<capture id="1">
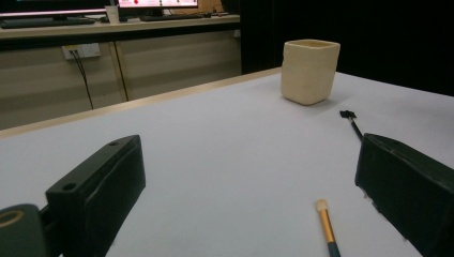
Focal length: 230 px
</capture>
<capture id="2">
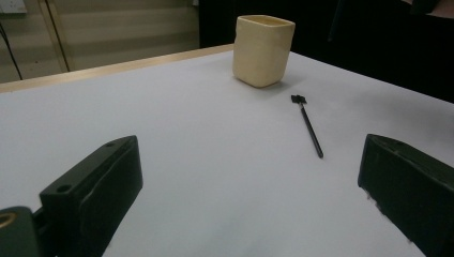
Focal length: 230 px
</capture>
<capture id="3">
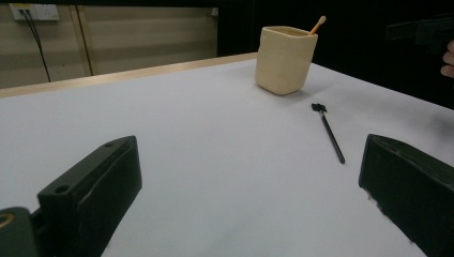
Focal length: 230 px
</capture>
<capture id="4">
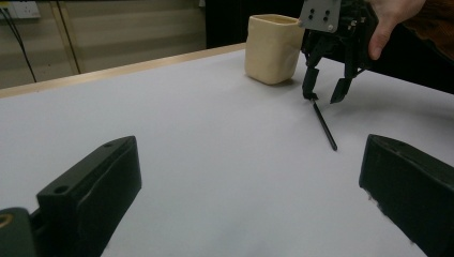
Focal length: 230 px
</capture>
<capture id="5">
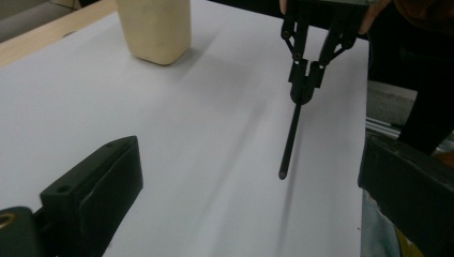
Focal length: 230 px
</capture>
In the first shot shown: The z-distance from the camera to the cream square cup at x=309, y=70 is 411mm.
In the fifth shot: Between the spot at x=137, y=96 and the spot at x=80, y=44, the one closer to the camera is the spot at x=137, y=96.
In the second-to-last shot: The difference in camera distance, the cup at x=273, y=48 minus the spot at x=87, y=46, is -924mm.
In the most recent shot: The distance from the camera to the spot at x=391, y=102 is 1521mm.
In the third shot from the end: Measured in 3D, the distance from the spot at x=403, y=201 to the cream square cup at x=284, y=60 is 366mm.
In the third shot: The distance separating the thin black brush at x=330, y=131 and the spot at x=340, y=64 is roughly 687mm.
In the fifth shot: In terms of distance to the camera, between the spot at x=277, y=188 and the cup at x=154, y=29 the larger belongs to the cup at x=154, y=29.
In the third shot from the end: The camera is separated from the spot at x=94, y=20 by 1265mm.
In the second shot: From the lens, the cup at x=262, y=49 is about 382mm away.
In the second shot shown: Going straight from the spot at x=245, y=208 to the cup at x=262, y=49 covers 268mm.
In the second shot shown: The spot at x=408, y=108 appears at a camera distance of 417mm.
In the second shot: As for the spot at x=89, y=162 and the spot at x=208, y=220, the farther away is the spot at x=208, y=220.
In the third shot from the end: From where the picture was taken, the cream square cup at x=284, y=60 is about 400mm away.
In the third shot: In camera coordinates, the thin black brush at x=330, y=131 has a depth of 344mm.
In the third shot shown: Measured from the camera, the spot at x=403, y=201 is 65mm away.
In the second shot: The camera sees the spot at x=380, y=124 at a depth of 360mm.
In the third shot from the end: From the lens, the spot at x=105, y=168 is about 66mm away.
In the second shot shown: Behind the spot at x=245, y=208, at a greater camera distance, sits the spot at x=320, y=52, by 702mm.
